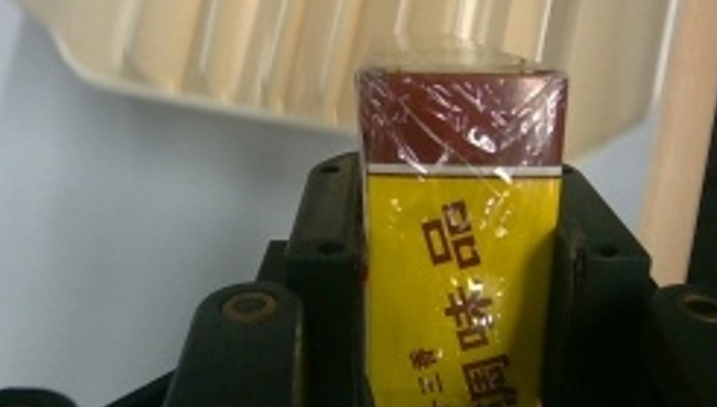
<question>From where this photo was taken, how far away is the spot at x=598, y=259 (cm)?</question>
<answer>about 7.6 cm</answer>
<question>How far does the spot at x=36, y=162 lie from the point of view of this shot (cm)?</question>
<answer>about 30.9 cm</answer>
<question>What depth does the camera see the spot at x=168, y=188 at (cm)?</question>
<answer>about 30.7 cm</answer>
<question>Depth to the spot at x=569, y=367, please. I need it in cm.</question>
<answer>about 7.9 cm</answer>
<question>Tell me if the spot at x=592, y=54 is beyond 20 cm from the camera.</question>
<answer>yes</answer>
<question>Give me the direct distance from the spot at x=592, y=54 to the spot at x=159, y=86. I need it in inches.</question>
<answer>about 7.5 in</answer>
